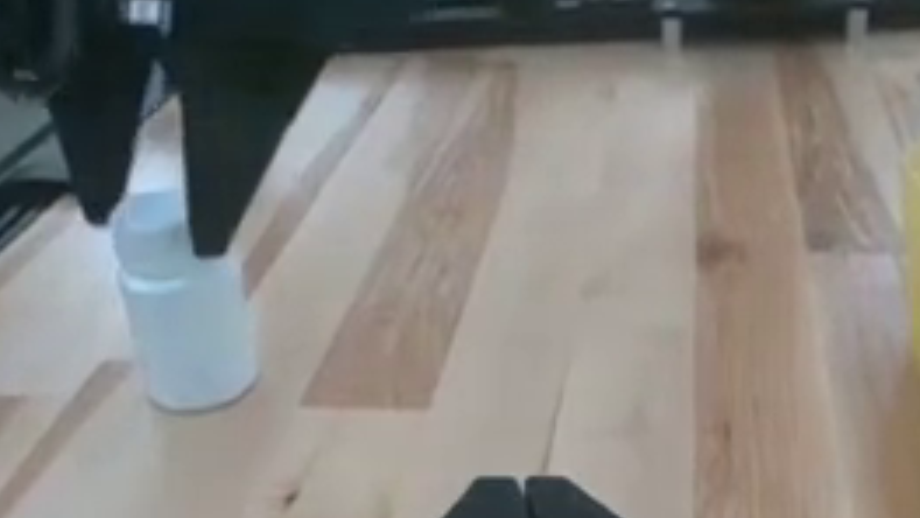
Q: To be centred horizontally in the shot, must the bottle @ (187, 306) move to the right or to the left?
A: right
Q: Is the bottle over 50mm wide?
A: no
